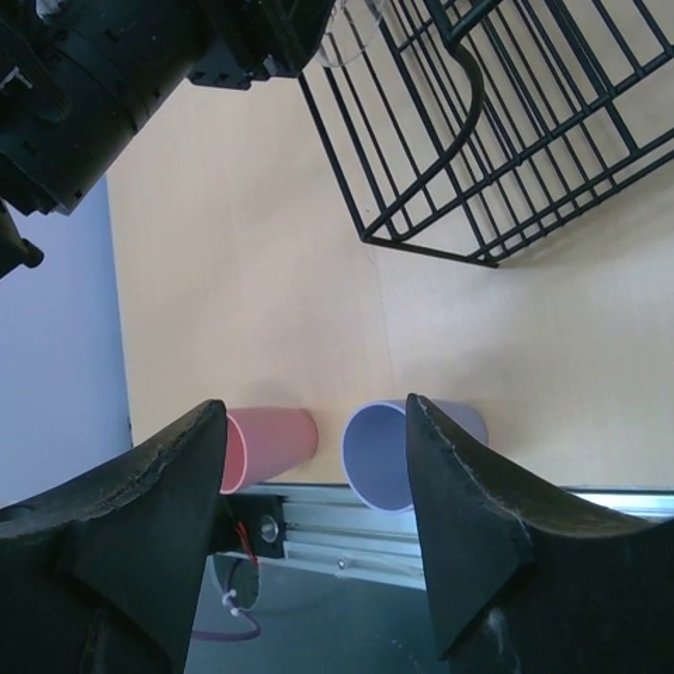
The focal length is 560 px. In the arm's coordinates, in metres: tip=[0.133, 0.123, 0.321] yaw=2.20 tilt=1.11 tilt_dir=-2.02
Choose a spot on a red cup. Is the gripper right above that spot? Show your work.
Red cup: pixel (270, 440)
Going straight down, the gripper lands at: (641, 378)
Gap right in the image ≈ -0.292 m
Gap up in the image ≈ -0.057 m
Image right, in the arm's axes = (cos(yaw), sin(yaw)) = (cos(2.20), sin(2.20)) = (-0.589, 0.808)
Image up, in the arm's axes = (-sin(yaw), cos(yaw)) = (-0.808, -0.589)
Move = gap right × image right + gap up × image up = -0.292 × (-0.589, 0.808) + (-0.057) × (-0.808, -0.589) = (0.218, -0.202) m
New position = tip + move = (0.133, 0.123) + (0.218, -0.202) = (0.351, -0.079) m
Length of the move = √(0.218² + (-0.202)²) = 0.297 m
Lined up (within 0.02 m)? 0.297 ≥ 0.02, so no
